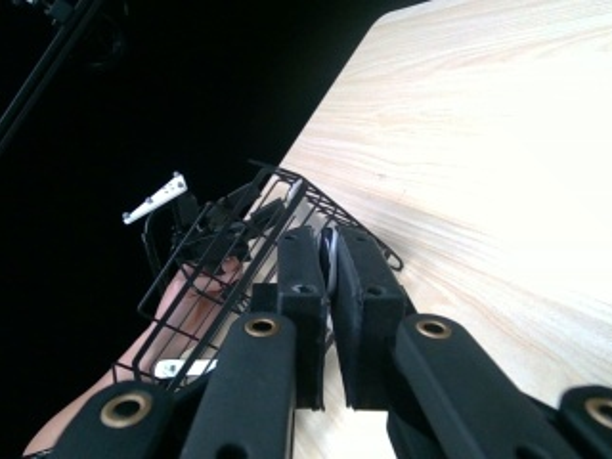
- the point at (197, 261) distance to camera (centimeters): 45
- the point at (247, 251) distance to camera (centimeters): 45
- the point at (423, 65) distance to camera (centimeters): 50
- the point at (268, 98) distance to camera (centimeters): 121
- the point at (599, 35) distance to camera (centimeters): 34
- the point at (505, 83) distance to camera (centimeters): 39
